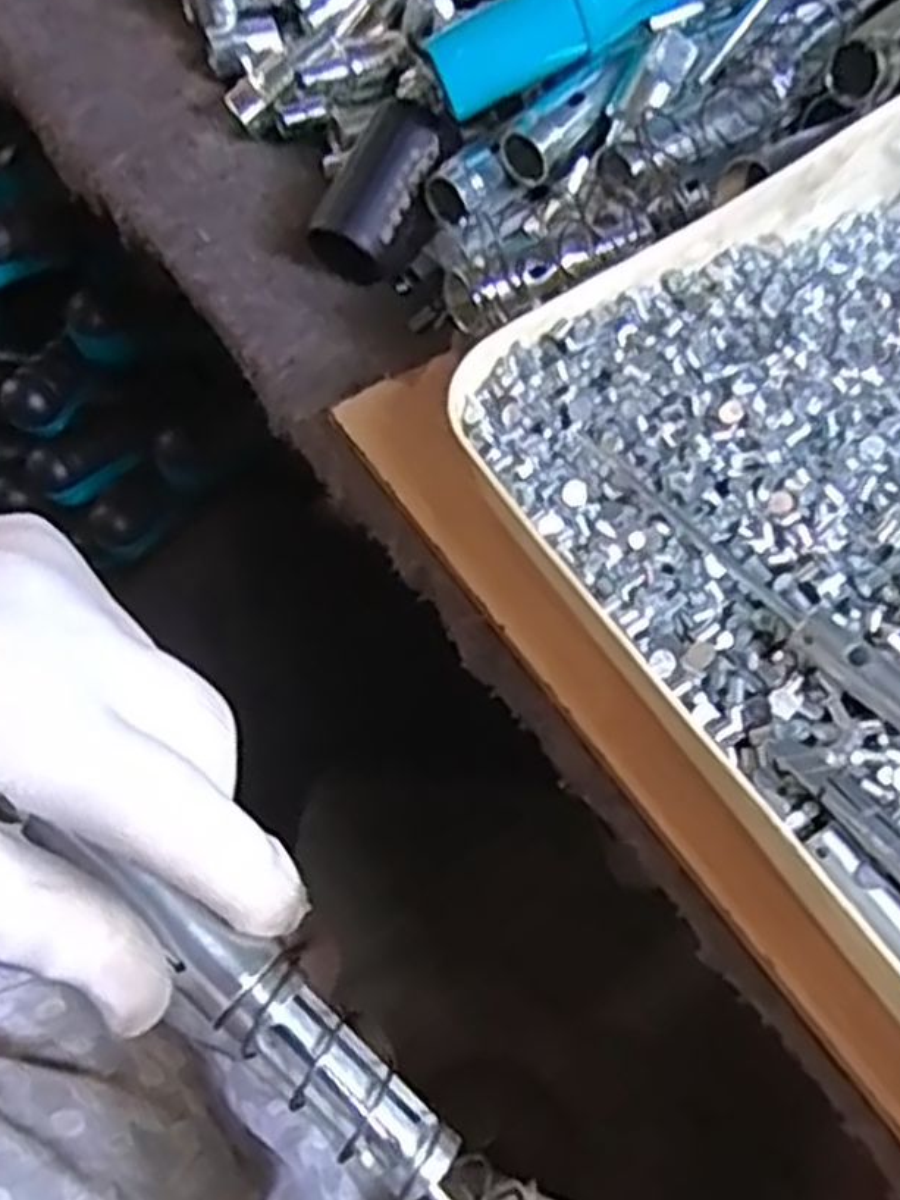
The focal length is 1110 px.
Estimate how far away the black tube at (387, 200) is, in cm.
42.5
